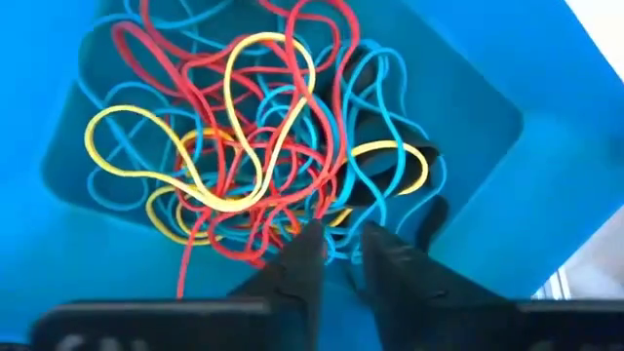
Prompt: Give me the range from the camera to pixel (431, 222). Give it in m.
Response: 0.215m

Prompt: What depth would a depth sensor at the camera report for pixel (363, 326)? Give it in m.
Response: 0.205m

Prompt: How far from pixel (575, 41) is pixel (97, 26)? Give it in m.
Response: 0.180m

Prompt: Pixel (119, 45) to pixel (363, 326), how far? Give it in m.
Response: 0.202m

Prompt: Along the viewing direction, how far away is pixel (97, 26)? Give it in m.
Response: 0.120m

Prompt: Which is nearer to the camera, would you say: pixel (575, 41) or pixel (97, 175)?
Response: Pixel (575, 41)

Prompt: Okay, pixel (53, 224) versus pixel (119, 45): which one's closer to the camera?
Response: Pixel (119, 45)

